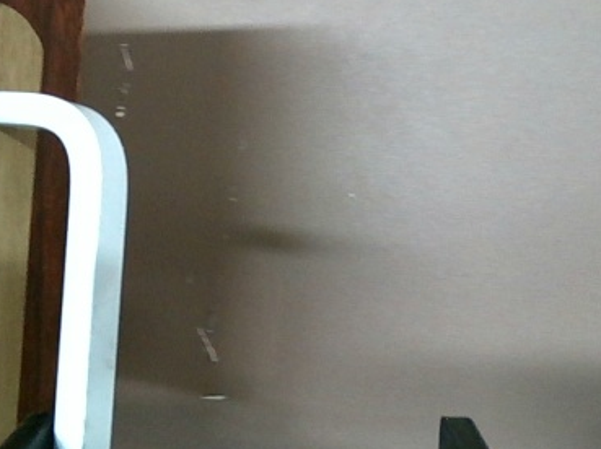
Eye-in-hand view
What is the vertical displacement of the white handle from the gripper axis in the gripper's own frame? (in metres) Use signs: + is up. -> 0.056
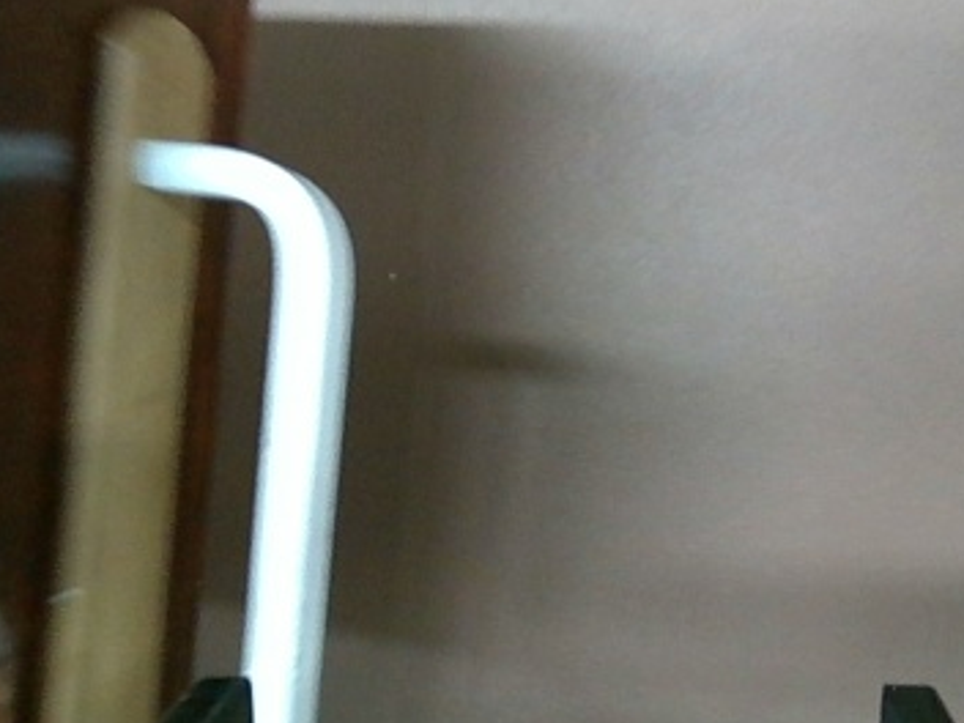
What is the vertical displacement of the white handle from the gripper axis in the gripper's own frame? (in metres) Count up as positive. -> 0.072
